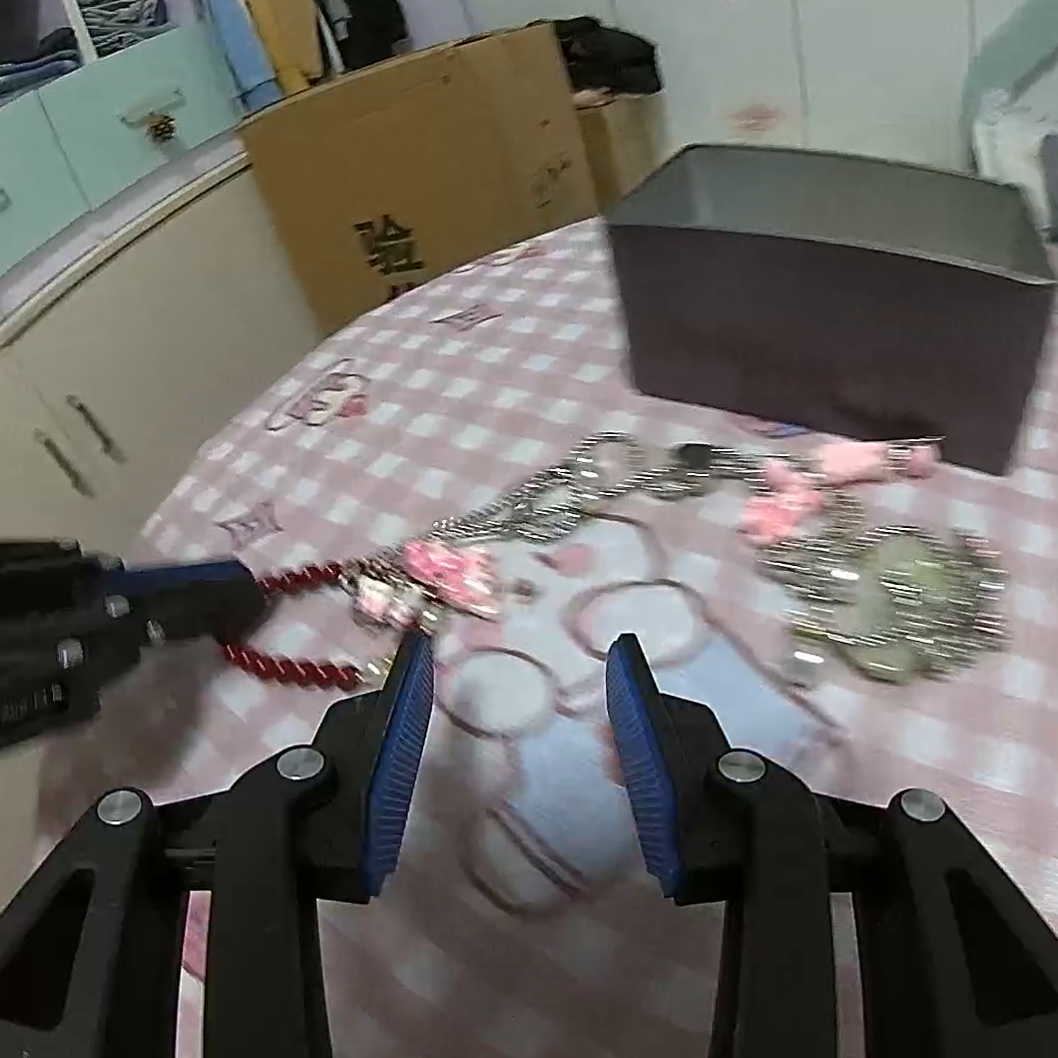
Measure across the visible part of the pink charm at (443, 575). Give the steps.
Physical span ≈ 2.8 cm
Edge pixels: (406, 568), (497, 587)
Apparent span = √((497 - 406)² + (587 - 568)²) = 93 px
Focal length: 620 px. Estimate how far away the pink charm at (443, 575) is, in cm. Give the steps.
Distance from the camera = focal length · physical span / apparent span = 620 · 2.8 / 93 = 18.7 cm
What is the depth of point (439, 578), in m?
0.173
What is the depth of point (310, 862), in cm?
6.3
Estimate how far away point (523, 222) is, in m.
0.777
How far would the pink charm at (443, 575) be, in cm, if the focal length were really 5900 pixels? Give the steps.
Distance from the camera = focal length · physical span / apparent span = 5900 · 2.8 / 93 = 177.6 cm
